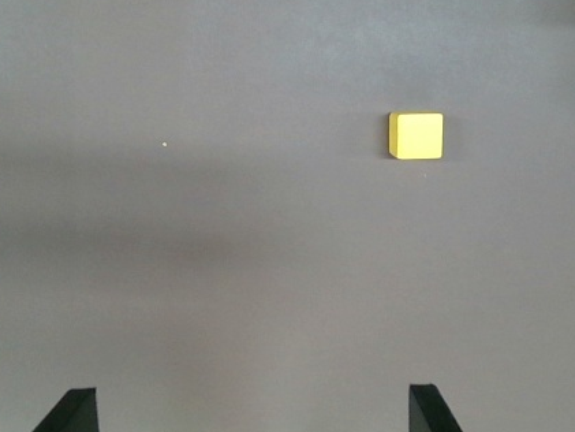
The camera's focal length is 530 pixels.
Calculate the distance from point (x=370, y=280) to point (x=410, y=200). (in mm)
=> 113mm
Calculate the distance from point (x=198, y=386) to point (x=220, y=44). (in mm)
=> 434mm
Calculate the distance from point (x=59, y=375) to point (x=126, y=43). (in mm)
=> 436mm
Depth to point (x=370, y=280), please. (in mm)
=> Approximately 666mm.
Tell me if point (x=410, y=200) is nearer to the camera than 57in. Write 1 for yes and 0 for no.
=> 1
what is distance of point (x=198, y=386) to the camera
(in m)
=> 0.702m.
